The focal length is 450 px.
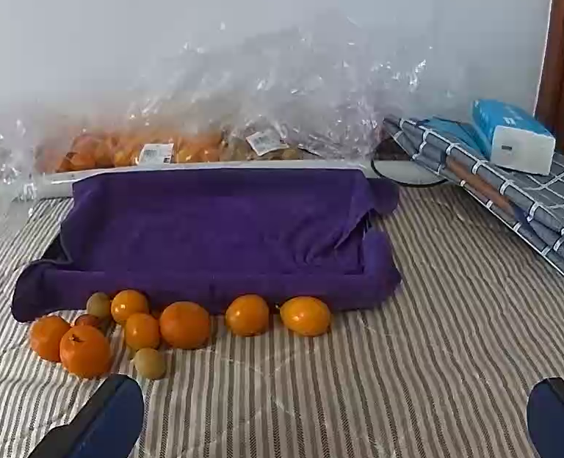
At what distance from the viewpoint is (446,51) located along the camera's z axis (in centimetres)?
64.3

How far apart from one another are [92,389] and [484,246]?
1.322 ft

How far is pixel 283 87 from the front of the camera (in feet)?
2.019

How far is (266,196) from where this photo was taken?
0.536 metres

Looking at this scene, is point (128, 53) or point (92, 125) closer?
point (128, 53)

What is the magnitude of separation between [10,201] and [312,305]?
16.61 inches

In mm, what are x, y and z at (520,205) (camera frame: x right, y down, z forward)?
(250, -27, 432)

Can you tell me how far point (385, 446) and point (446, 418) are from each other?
0.050 meters

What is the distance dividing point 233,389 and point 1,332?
0.812ft

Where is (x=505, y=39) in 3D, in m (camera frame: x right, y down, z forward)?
(0.353, -0.314, 0.625)

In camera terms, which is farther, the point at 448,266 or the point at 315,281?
the point at 448,266

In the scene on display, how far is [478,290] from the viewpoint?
15.50 inches

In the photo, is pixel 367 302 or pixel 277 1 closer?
pixel 367 302

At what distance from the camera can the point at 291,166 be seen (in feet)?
1.797

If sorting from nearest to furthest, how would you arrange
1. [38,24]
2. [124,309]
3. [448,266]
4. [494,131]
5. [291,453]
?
1. [291,453]
2. [124,309]
3. [448,266]
4. [494,131]
5. [38,24]

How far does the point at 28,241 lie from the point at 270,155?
33.5 cm

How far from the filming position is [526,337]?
0.339 m

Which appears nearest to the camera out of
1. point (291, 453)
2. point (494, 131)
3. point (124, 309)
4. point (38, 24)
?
point (291, 453)

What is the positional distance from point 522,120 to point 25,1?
765 mm

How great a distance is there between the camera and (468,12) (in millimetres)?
606

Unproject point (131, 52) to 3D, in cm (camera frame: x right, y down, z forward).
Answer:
(-23.6, -27.1, 63.7)

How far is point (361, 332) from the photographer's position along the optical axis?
362 millimetres

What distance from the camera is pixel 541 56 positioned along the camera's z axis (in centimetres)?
63.8
